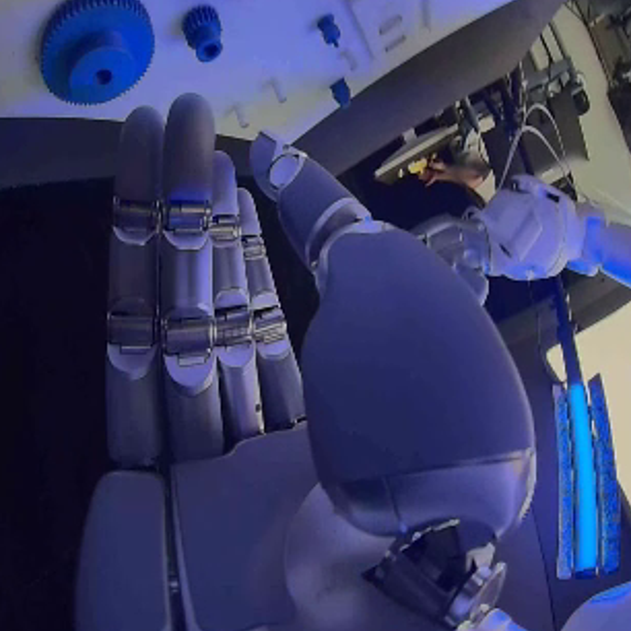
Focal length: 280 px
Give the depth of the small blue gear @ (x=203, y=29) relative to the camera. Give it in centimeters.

Approx. 10.6 cm

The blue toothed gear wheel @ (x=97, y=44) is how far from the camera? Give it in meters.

Approx. 0.075 m

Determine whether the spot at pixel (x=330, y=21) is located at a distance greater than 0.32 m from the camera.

No

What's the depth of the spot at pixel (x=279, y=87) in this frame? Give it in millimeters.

Approx. 213 mm

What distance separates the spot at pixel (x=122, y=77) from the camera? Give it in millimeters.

Approx. 98 mm

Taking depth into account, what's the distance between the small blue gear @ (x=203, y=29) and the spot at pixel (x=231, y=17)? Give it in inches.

Approx. 1.2 in

